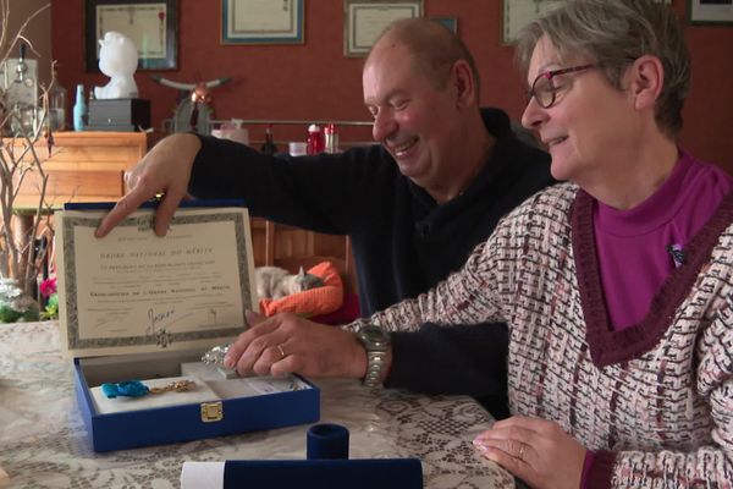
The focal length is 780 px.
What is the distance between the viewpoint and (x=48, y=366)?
1167 millimetres

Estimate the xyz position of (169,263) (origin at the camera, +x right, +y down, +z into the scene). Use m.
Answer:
(-0.27, 0.03, 1.06)

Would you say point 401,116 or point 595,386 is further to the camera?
point 401,116

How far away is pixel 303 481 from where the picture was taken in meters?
0.66

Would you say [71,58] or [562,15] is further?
[71,58]

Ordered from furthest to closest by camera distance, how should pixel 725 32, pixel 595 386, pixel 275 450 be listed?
pixel 725 32 > pixel 595 386 > pixel 275 450

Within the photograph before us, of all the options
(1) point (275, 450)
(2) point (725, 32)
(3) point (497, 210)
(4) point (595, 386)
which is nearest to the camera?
(1) point (275, 450)

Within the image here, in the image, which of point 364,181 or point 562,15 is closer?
point 562,15

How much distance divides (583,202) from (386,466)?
1.95 feet

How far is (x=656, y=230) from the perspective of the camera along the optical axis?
991 mm

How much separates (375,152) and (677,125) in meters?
0.73

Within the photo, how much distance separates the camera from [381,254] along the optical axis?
158 centimetres

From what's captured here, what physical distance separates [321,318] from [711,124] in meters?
2.34

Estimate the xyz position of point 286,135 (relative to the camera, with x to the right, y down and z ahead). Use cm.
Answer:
(-39, -54, 383)

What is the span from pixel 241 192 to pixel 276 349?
594mm

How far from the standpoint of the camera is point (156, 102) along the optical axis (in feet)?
12.7

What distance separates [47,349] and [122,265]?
33 centimetres

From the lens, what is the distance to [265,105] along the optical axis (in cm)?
384

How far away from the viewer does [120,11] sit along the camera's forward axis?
389 centimetres

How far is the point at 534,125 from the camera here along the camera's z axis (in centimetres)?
107

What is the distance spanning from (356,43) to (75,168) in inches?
56.5

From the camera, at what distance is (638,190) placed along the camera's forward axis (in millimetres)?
1019

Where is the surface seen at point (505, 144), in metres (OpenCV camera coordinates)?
(0.26, -0.19, 1.48)
